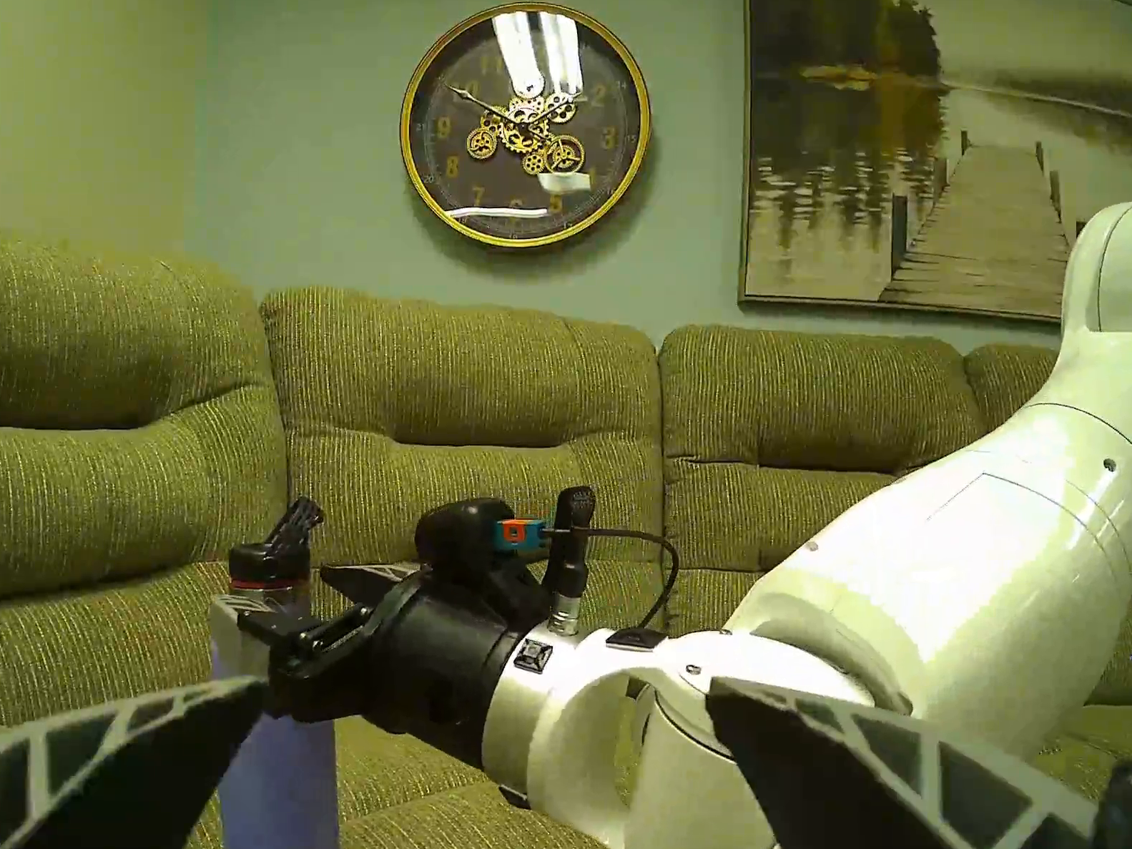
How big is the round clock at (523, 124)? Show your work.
Actual size ≈ 58.5 cm
Opposite edges: (435, 213), (613, 35)
Apparent size = √((613 − 435)² + (213 − 35)²) = 252 px
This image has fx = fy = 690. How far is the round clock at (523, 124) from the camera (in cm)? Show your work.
Distance = focal length × actual size / apparent size = 690 × 58.5 / 252 = 160.2 cm
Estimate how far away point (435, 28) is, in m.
1.664
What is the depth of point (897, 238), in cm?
148.4
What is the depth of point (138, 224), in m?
1.618
